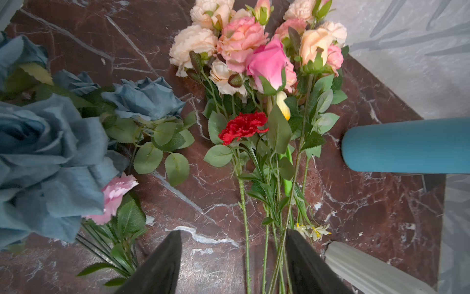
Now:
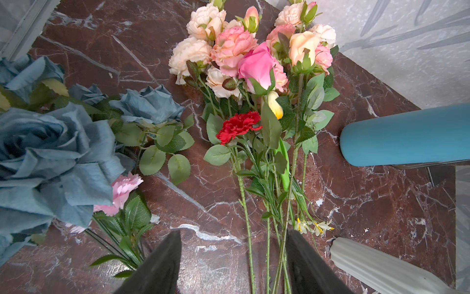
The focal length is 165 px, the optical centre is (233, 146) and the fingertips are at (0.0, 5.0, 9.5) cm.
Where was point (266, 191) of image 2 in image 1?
[267, 195]
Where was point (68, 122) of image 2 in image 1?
[51, 120]
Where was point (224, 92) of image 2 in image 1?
[228, 89]
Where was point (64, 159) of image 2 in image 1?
[45, 165]
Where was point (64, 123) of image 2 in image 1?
[45, 121]
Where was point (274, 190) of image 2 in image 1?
[275, 195]
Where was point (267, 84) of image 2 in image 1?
[278, 84]
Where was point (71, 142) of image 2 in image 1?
[54, 145]
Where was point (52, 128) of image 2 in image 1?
[31, 126]
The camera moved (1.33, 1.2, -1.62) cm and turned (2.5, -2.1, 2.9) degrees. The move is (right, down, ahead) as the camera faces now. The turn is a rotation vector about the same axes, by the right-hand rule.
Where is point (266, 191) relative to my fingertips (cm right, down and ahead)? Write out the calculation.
In image 1: (267, 195)
Lens distortion: small
With the camera's turn undone = (267, 195) rotated by (-2.5, 2.1, -2.9) degrees = (277, 201)
Parallax in x = 277 - 266 = 11 px
Pixels from centre = 277 - 233 = 44 px
Depth = (focal length * move right - pixels from centre * move ahead) / parallax = (165 * 1.33 - 44 * (-1.62)) / 11 = (219.45 - (-71.28)) / 11 = 290.73 / 11 = 26.4 cm
Right of the camera: about 5.2 cm
Down from the camera: about 6.8 cm
Offset = (right, down, depth) - fingertips = (5.2, 6.8, 26.4) - (0.0, 5.0, 9.5) = (5.2, 1.8, 16.9) cm
Is that point where the fingertips would close? no
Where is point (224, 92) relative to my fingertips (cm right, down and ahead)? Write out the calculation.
In image 1: (228, 89)
Lens distortion: small
With the camera's turn undone = (228, 89) rotated by (-2.5, 2.1, -2.9) degrees = (231, 97)
Parallax in x = 231 - 224 = 7 px, too small to triangulate
Estimated depth: about 26.0 cm
Right of the camera: about -1.6 cm
Down from the camera: about -7.9 cm
Offset = (right, down, depth) - fingertips = (-1.6, -7.9, 26.0) - (0.0, 5.0, 9.5) = (-1.6, -12.9, 16.5) cm
Is that point where the fingertips would close? no
